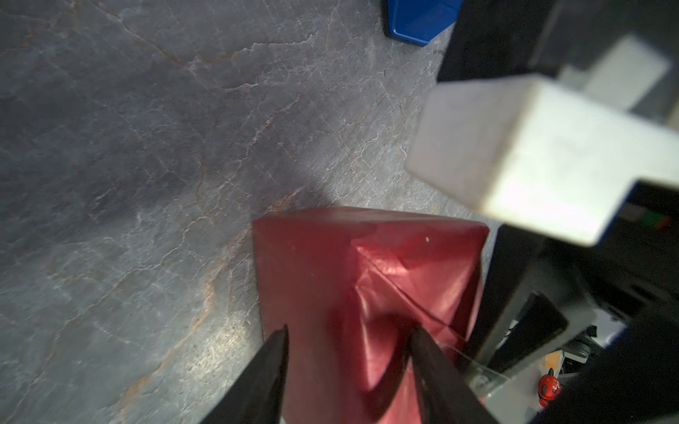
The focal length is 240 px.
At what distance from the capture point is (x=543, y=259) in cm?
9.1

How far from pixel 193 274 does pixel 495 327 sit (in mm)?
175

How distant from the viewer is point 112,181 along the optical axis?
0.14m

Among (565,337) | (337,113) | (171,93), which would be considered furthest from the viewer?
(337,113)

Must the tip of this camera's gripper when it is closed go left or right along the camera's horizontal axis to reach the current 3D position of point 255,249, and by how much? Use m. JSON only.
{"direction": "left", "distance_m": 0.064}

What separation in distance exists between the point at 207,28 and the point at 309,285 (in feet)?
0.55

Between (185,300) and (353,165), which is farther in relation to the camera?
(353,165)

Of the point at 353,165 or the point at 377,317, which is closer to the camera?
the point at 377,317

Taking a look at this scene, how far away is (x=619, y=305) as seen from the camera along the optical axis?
0.329ft

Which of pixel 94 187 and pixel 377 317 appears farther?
pixel 94 187

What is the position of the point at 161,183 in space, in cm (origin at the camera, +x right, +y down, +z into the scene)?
(-11.3, -1.5, 14.8)

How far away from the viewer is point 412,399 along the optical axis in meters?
0.10

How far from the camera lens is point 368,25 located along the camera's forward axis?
228 mm

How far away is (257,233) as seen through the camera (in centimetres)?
16.7

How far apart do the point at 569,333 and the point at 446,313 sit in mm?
67

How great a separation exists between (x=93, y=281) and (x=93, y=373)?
0.164 feet

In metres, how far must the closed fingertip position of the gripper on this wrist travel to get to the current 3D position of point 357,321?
0.02

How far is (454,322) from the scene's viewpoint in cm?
10.4

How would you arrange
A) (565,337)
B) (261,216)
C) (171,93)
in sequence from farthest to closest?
(261,216) > (171,93) > (565,337)

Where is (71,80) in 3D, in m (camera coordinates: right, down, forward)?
(-0.141, -0.062, 0.123)

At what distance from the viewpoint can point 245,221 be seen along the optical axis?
0.18 metres

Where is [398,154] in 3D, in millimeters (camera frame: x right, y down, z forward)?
(60, -56, 264)

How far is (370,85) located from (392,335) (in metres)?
0.22

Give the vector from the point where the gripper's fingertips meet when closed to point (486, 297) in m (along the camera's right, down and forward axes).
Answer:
(0.063, -0.015, 0.010)

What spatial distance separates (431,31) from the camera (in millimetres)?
242

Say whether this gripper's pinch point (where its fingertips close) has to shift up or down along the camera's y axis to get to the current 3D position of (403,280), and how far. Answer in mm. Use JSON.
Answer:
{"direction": "up", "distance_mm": 27}

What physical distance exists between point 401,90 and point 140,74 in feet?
0.73
